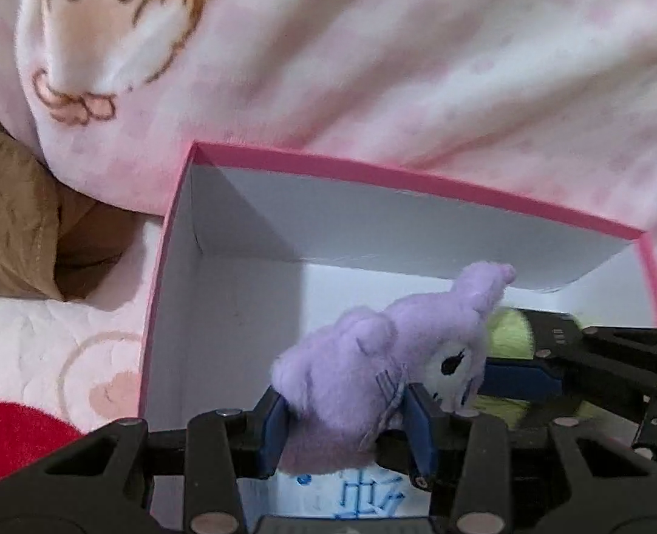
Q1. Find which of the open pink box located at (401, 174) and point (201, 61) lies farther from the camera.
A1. the open pink box located at (401, 174)

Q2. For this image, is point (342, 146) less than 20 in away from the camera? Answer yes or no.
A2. yes

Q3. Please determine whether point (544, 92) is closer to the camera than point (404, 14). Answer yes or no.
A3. no

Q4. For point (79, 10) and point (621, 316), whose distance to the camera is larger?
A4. point (621, 316)

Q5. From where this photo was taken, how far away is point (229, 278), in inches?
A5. 11.3 in

